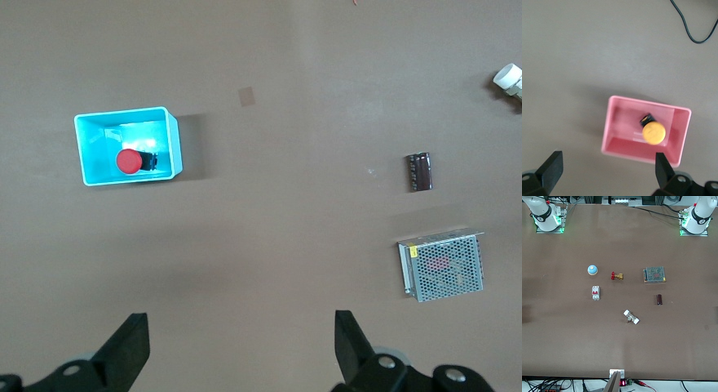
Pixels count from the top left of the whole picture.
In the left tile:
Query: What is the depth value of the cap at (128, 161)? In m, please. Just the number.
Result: 0.472
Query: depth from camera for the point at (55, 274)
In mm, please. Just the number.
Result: 583
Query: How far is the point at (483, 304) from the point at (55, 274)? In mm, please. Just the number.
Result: 787
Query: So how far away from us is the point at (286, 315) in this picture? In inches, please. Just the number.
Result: 22.8
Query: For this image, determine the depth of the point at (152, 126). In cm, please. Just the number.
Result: 54.4
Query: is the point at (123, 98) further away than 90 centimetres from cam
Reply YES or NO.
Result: NO.
